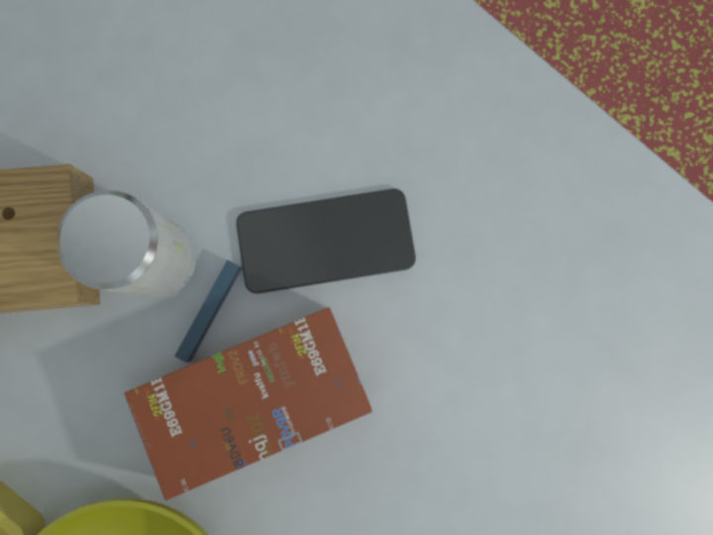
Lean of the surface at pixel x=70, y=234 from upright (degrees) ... 90
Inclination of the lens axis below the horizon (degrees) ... 85
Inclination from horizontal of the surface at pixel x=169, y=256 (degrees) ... 90
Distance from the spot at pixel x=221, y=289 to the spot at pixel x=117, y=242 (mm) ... 118
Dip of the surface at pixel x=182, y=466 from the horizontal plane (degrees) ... 0
